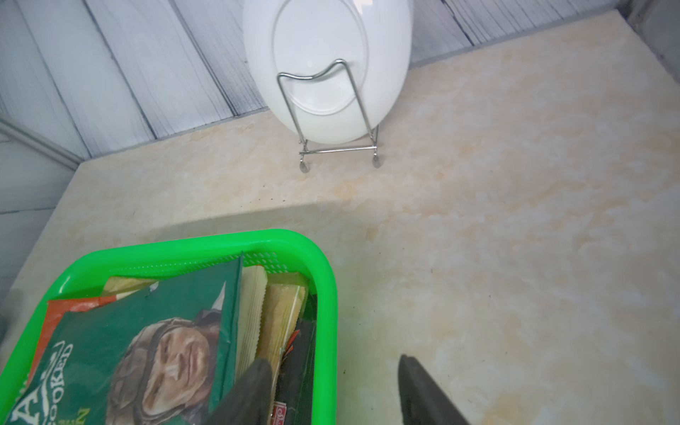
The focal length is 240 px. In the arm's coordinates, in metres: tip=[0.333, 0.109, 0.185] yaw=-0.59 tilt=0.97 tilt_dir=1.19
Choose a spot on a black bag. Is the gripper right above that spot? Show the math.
Black bag: at (300, 349)
Where the gripper would land: (386, 359)
Error right in the picture ~ -0.064 m
Error up in the picture ~ 0.007 m
Picture right, in the arm's axes = (cos(yaw), sin(yaw)) = (cos(-0.59), sin(-0.59)) = (0.831, -0.556)
Picture up, in the arm's axes = (-sin(yaw), cos(yaw)) = (0.556, 0.831)
Move = error right * picture right + error up * picture up = -0.064 * (0.831, -0.556) + 0.007 * (0.556, 0.831) = (-0.049, 0.041) m
New position = tip + move = (0.333, 0.109) + (-0.049, 0.041) = (0.284, 0.150) m
Length of the move = sqrt((-0.049)**2 + 0.041**2) = 0.064 m
Lined up (within 0.02 m)? 0.064 >= 0.02, so no
